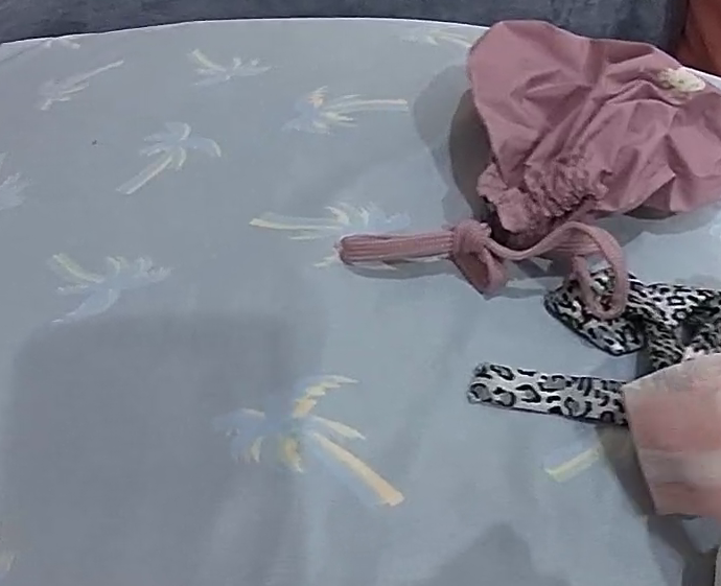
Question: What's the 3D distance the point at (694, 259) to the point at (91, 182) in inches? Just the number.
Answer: 10

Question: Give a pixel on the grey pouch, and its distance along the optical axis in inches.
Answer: not in view

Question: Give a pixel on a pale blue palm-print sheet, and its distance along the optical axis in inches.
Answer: (134, 268), 9 in

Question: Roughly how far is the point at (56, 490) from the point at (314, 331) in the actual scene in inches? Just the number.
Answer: 4

